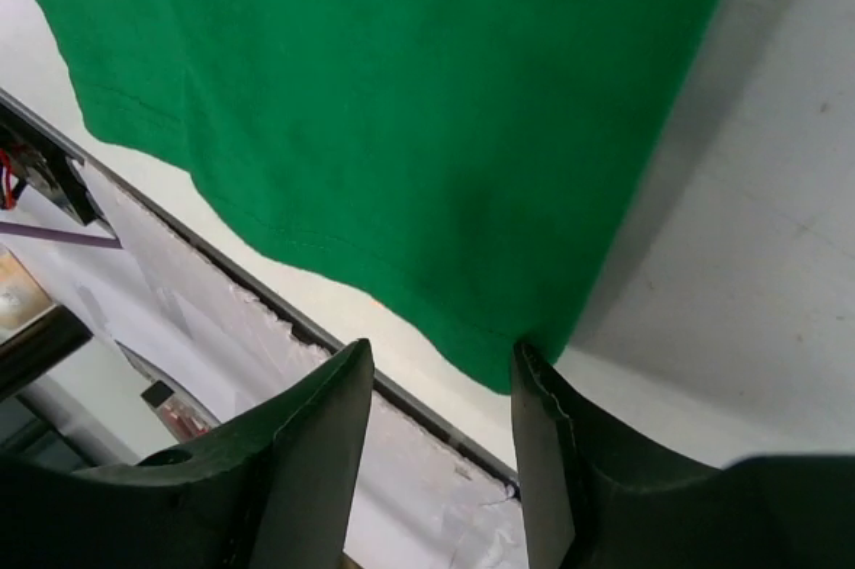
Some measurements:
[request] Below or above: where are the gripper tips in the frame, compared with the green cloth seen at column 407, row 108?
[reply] Below.
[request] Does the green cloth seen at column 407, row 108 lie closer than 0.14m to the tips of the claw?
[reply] Yes.
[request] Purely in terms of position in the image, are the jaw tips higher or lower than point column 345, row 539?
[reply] Higher.
